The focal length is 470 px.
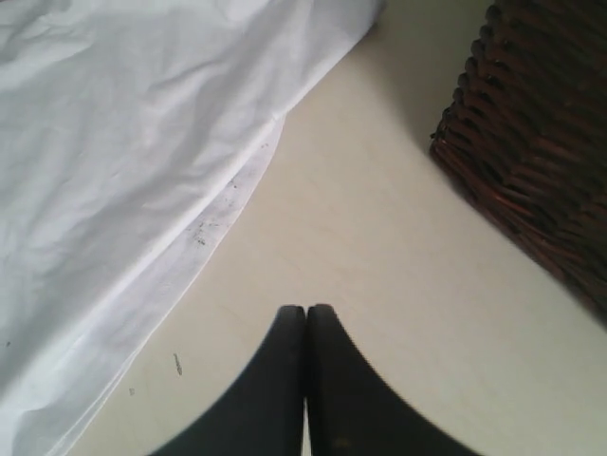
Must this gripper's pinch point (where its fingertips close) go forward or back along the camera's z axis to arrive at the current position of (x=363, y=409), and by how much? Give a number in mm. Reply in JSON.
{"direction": "back", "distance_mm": 48}

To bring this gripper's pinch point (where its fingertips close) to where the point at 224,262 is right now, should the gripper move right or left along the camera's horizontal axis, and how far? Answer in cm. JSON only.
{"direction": "left", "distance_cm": 5.5}

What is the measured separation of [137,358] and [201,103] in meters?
0.199

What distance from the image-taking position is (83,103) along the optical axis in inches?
15.05

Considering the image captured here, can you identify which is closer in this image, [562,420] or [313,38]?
[562,420]

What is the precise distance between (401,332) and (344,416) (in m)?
0.259

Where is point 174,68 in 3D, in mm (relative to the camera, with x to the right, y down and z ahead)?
(-107, -119, 396)

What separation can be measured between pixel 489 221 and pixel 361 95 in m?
0.145

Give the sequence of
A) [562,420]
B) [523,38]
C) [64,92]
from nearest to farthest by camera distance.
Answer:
[523,38] → [562,420] → [64,92]

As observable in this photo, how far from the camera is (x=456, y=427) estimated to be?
294mm

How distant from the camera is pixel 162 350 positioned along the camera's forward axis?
1.019 feet

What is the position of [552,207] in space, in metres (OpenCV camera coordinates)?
(0.150, -0.002, 0.283)

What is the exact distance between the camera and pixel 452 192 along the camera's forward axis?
1.172 ft

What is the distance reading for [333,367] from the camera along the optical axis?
0.085 m

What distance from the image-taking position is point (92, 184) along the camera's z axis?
1.159 ft

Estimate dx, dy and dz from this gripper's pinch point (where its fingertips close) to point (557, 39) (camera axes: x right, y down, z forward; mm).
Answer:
(114, -108, 90)

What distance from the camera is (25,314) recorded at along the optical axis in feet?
1.034

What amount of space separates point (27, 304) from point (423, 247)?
277 mm

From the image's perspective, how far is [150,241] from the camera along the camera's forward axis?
0.330 m

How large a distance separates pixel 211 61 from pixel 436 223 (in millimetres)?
229

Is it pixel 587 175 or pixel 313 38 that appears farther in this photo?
pixel 313 38

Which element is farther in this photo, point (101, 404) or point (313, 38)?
point (313, 38)

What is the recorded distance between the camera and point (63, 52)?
1.319ft

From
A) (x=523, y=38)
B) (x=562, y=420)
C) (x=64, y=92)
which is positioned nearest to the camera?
(x=523, y=38)

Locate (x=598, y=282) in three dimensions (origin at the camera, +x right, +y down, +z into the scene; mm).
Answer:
(185, 45, 294)

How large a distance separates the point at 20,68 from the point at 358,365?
0.423 meters

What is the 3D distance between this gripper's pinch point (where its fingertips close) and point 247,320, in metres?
0.206
